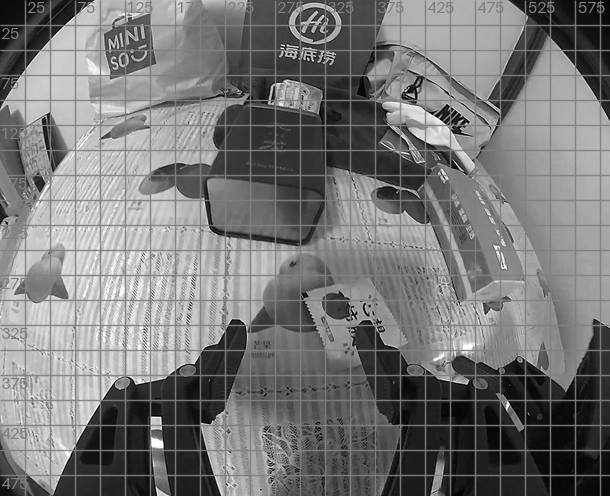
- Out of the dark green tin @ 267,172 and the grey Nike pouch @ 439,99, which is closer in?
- The dark green tin.
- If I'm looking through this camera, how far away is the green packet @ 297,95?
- 23.4 cm.
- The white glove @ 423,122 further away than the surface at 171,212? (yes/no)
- Yes.
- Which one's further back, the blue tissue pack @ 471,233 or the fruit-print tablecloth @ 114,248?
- The blue tissue pack.
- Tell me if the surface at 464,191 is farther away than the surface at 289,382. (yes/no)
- Yes.
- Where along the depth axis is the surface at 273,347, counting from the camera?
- 14.6 cm.
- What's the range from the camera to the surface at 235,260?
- 17.3 cm.
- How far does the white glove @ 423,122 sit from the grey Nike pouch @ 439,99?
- 15.1 cm.
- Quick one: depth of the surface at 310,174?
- 14.4 cm.
